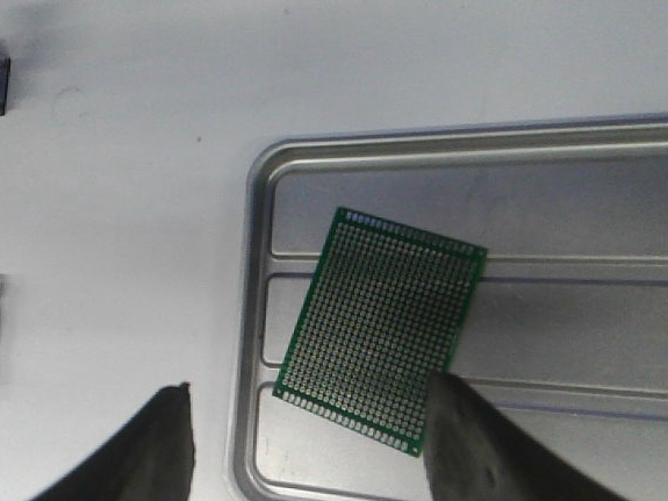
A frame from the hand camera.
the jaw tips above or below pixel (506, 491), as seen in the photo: above
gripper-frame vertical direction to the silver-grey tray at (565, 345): down
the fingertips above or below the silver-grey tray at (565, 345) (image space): below
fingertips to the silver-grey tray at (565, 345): 0.121 m
